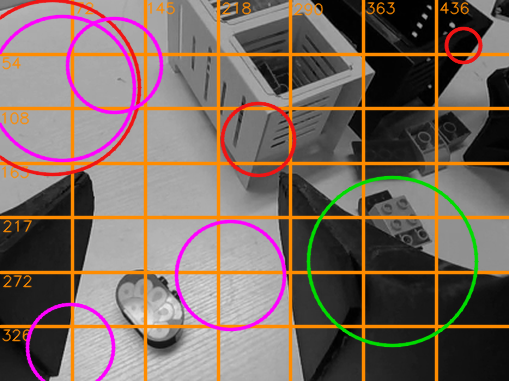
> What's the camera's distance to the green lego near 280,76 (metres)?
0.494 meters
